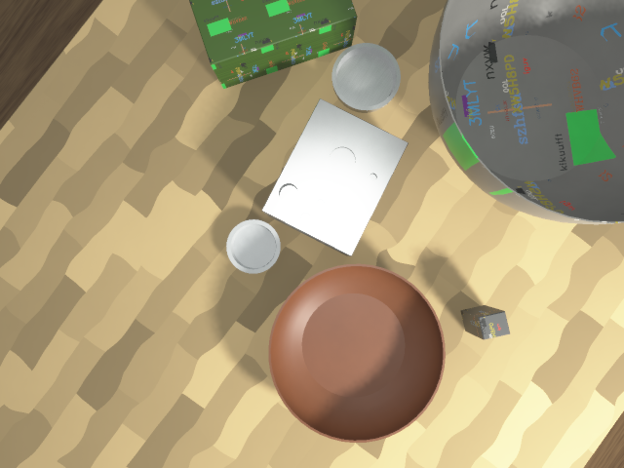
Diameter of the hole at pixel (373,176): 0.7 cm
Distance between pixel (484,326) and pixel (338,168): 19.3 cm
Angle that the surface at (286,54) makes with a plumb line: 0 deg
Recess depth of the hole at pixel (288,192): 1.5 cm
